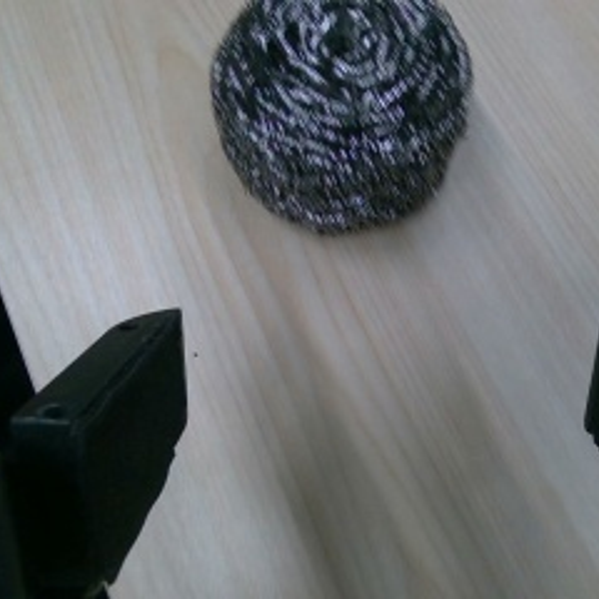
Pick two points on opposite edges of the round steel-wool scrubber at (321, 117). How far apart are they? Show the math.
Actual span ≈ 5.8 cm
Endpoints: (215, 117), (465, 117)
Span in pixels = 465 - 215 = 250 px
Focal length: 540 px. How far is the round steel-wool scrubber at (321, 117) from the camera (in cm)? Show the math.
Distance from the camera = focal length × actual span / span in pixels = 540 × 5.8 / 250 = 12.5 cm
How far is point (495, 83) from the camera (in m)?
0.157
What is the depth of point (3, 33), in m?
0.164
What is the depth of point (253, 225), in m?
0.149
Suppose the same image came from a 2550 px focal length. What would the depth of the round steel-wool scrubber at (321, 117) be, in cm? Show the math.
Distance from the camera = focal length × actual span / span in pixels = 2550 × 5.8 / 250 = 59.2 cm
